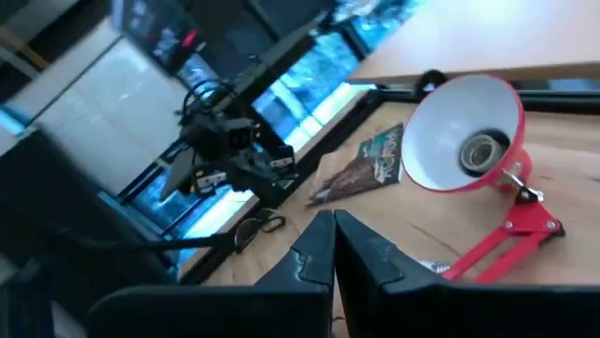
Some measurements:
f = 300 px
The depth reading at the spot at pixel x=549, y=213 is 27.7 centimeters.
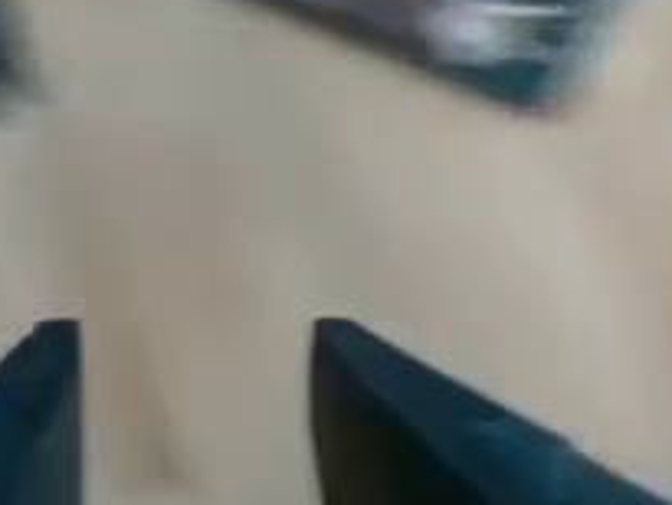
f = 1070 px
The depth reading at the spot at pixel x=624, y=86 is 35.1 centimeters.
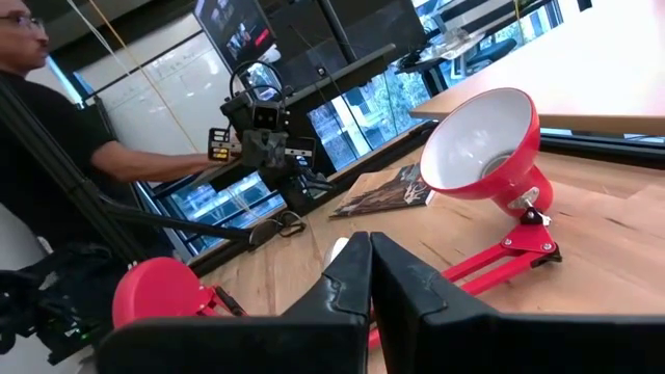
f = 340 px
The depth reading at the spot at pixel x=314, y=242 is 61.0 centimeters.
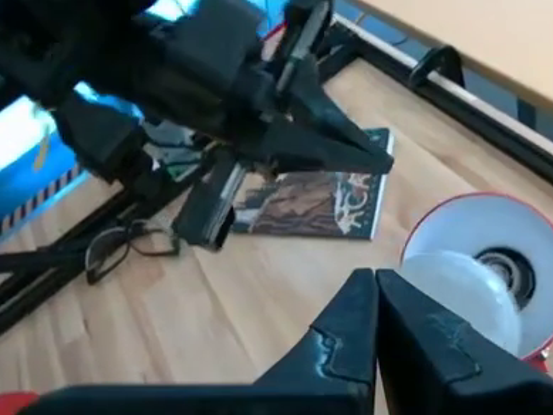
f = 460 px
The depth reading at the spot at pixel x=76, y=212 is 77.7 centimeters.
